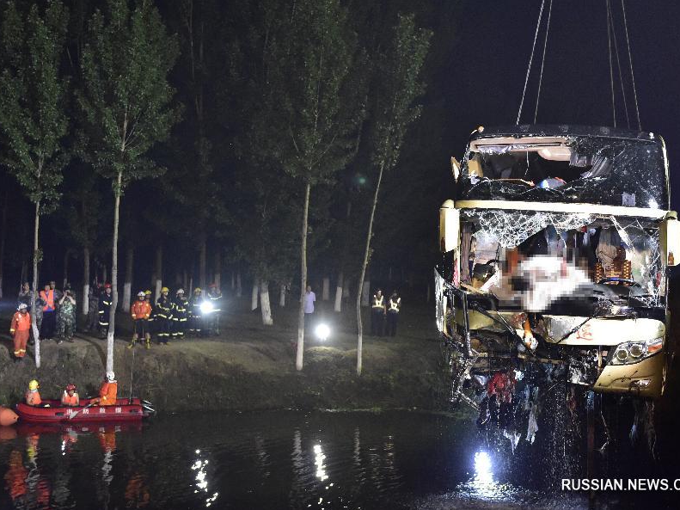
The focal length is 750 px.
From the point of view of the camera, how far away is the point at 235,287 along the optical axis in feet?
198

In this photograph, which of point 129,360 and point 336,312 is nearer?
point 129,360

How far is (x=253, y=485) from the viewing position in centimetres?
1466

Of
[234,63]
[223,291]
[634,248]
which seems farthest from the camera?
[223,291]

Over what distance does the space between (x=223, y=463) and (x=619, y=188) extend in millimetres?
9983

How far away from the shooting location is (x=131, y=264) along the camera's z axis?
3672 cm

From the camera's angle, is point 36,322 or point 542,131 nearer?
point 542,131

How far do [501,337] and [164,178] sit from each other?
2247 cm

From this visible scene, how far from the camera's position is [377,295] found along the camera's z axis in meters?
29.1

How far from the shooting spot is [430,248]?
136 ft

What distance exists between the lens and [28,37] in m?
22.1

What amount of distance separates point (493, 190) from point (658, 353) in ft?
11.3

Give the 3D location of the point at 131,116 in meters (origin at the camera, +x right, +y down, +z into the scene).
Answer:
(-6.32, -4.20, 22.72)

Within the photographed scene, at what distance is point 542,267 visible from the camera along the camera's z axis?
11.2 meters

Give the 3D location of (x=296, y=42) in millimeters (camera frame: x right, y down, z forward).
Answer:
(-1401, -6780, 23934)

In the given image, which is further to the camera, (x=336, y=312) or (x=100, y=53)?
(x=336, y=312)

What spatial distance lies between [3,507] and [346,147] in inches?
605

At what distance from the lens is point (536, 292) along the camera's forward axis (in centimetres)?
1102

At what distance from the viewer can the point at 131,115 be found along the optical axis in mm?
22686

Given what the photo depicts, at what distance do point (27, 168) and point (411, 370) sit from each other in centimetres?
1366

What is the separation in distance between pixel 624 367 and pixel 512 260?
7.42ft

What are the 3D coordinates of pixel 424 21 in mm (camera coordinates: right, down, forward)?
(3872, -10712, 34516)

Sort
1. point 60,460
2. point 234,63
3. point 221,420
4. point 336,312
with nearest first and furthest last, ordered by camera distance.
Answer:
point 60,460 < point 221,420 < point 234,63 < point 336,312
